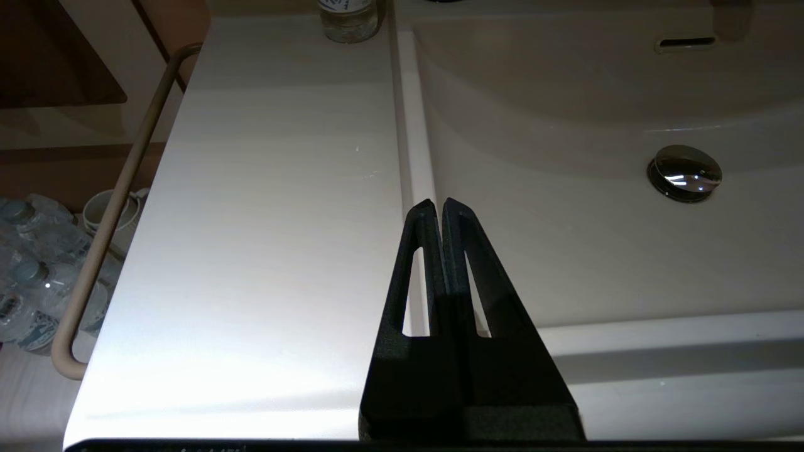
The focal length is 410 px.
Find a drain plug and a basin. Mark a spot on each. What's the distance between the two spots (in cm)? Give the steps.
Drain plug: pixel (685, 174), depth: about 44.4 cm
Basin: pixel (551, 88), depth: about 48.2 cm
Difference across the image: about 17.2 cm
Depth difference = 48.2 - 44.4 = 3.8 cm
Total distance = sqrt(difference across the image^2 + depth difference^2) = sqrt(17.2^2 + 3.8^2) = 17.6 cm
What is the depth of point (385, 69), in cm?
48.6
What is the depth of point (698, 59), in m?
0.46
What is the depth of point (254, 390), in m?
0.28
